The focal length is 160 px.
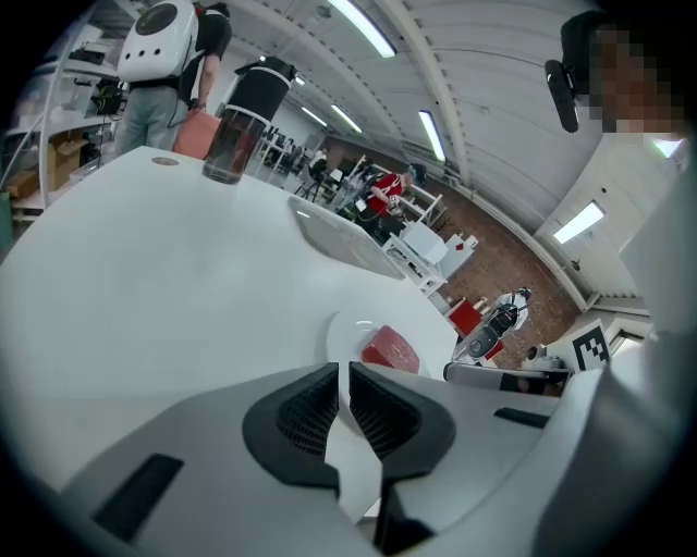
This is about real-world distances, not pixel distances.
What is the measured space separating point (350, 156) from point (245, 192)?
6.342 metres

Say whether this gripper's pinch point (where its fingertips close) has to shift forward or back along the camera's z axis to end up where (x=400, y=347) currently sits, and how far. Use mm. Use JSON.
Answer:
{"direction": "forward", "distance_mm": 60}

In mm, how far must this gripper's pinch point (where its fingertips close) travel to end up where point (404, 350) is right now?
86

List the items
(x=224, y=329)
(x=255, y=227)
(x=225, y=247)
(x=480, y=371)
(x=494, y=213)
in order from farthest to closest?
(x=494, y=213), (x=255, y=227), (x=225, y=247), (x=480, y=371), (x=224, y=329)

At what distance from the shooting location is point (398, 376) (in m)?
0.080

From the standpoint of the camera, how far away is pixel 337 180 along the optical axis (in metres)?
2.736

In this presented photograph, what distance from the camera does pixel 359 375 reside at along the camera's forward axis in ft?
0.283

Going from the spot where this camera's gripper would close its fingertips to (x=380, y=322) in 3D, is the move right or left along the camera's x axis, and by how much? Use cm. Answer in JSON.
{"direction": "right", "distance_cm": 4.3}

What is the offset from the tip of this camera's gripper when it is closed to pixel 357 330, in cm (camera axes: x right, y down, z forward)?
(0.4, 0.1, 6.6)

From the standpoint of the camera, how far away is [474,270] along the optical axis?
3048 millimetres

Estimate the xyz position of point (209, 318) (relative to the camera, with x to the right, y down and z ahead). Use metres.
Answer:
(-0.099, 0.027, 0.098)

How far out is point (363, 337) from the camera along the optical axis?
0.173 m

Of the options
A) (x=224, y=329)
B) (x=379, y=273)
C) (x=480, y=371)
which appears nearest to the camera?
(x=224, y=329)

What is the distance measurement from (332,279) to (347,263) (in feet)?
0.280

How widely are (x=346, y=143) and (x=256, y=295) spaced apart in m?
7.036

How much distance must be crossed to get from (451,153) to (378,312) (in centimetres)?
409.3

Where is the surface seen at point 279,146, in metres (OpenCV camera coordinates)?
(-1.979, -3.980, 3.881)

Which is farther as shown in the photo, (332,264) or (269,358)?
(332,264)

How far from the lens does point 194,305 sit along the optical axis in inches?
3.74

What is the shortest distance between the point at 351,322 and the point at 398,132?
5.036m

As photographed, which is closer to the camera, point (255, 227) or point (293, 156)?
point (255, 227)

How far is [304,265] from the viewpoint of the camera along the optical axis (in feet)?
0.731

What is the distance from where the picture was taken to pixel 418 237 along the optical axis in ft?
4.731

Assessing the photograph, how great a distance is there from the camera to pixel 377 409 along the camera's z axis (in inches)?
2.91

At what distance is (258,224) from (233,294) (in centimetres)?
14.4

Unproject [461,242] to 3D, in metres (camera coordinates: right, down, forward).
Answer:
(2.243, -0.753, 2.802)
